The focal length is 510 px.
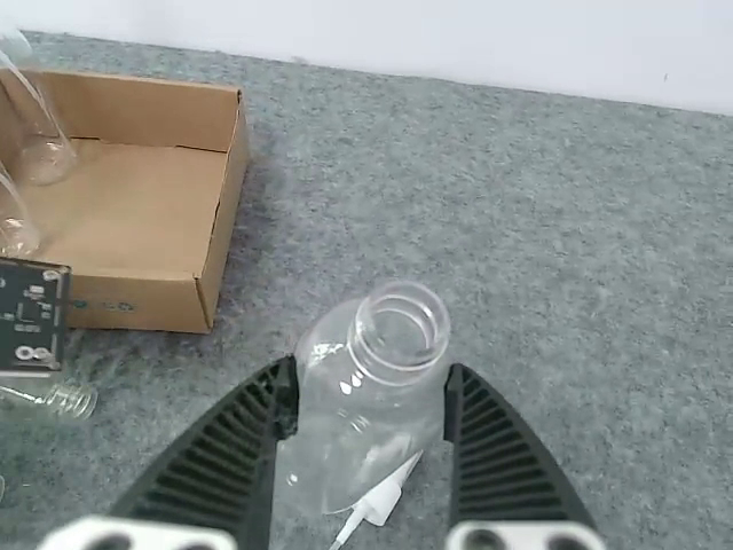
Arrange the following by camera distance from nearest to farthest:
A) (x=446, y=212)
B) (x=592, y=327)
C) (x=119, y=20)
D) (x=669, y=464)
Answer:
(x=669, y=464), (x=592, y=327), (x=446, y=212), (x=119, y=20)

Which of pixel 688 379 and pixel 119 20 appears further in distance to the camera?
pixel 119 20

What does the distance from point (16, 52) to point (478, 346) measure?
1.042 feet

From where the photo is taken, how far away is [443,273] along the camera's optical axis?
34.4 centimetres

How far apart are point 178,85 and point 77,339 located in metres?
0.17

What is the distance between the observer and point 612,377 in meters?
0.31

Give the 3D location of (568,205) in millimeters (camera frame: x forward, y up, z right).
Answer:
(399, 55, 147)

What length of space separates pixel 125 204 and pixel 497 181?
270mm

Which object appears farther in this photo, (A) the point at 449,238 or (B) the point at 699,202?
(B) the point at 699,202

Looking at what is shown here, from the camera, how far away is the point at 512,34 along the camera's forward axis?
0.45 metres

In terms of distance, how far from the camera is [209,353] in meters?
0.29

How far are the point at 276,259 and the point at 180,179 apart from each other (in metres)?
0.10

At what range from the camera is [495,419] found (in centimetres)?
10.5

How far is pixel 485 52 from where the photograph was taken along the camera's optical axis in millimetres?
467

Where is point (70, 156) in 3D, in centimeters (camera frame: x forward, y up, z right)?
(35.9, 8.3, -21.3)

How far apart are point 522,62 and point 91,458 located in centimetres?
45.4

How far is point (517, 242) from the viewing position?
0.37 m

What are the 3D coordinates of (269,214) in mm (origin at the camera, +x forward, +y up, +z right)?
(356, 43, -75)

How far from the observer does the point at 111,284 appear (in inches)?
9.83

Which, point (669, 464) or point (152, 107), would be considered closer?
point (669, 464)

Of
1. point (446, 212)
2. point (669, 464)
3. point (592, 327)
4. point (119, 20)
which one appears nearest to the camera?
point (669, 464)

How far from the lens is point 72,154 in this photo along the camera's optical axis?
14.22 inches

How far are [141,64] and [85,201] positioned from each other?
0.540 feet
